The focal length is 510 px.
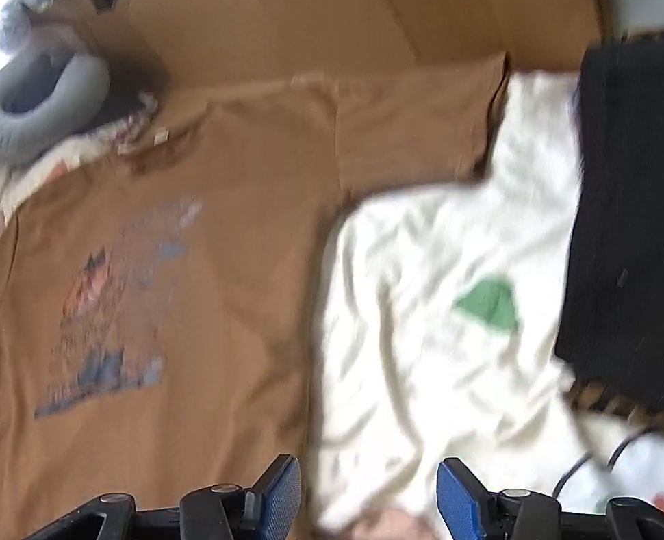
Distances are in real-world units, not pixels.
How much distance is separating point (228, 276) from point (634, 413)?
36.6cm

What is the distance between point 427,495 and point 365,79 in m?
0.486

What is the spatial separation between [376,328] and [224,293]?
16.0 centimetres

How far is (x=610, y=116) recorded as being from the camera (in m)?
0.285

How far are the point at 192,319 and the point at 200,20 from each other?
51.6 cm

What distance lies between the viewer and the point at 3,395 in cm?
54.6

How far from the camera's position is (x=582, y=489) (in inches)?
9.72

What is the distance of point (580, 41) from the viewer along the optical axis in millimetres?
445

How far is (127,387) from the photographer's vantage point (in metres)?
0.454

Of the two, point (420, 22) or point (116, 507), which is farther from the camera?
point (420, 22)

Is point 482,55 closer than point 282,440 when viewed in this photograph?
No

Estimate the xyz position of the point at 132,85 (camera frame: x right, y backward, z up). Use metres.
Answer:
(-0.388, -0.896, 0.365)

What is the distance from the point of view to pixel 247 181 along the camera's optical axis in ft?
1.849

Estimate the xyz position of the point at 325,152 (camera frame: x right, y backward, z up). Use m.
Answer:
(-0.008, -0.537, 0.125)

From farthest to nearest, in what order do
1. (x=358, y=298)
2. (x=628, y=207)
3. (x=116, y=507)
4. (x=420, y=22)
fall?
(x=420, y=22) > (x=358, y=298) > (x=628, y=207) > (x=116, y=507)

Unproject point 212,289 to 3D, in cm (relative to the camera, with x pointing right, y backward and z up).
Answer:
(-11.4, -48.0, -1.6)

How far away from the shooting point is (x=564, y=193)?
0.390m

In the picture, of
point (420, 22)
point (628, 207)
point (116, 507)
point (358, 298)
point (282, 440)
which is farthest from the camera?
point (420, 22)

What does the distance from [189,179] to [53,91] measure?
434 millimetres

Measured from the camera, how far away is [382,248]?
0.432m

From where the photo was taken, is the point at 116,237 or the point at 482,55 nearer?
the point at 482,55

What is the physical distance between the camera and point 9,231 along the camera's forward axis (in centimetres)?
72.8

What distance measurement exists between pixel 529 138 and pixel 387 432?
11.60 inches
